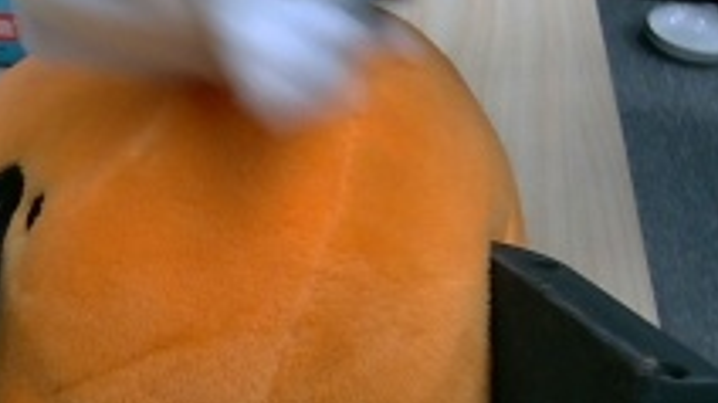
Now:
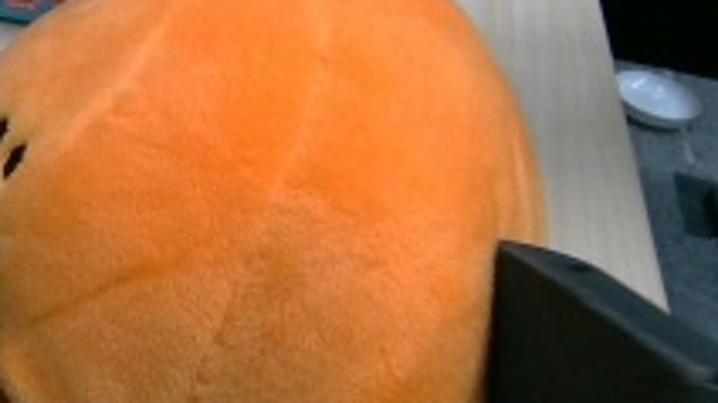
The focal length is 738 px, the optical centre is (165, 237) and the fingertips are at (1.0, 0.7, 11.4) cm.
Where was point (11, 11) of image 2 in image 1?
out of view
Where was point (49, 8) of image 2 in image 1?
[8, 50]
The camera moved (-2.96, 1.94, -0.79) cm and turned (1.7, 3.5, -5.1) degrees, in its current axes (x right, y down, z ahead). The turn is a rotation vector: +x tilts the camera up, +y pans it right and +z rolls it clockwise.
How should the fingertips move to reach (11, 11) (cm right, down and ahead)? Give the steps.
Same point in image 1: out of view, so can't triangulate
Depth ≈ 29.8 cm
Right of the camera = (x - centre x) · depth / focal length = (11 - 165) · 29.8 / 738 = -6.2 cm
Down from the camera = (y - centre y) · depth / focal length = (11 - 237) · 29.8 / 738 = -9.1 cm
Offset = (right, down, depth) - fingertips = (-6.2, -9.1, 29.8) - (1.0, 0.7, 11.4) = (-7.2, -9.8, 18.4) cm
If I closed now, would that point be between the fingertips? no
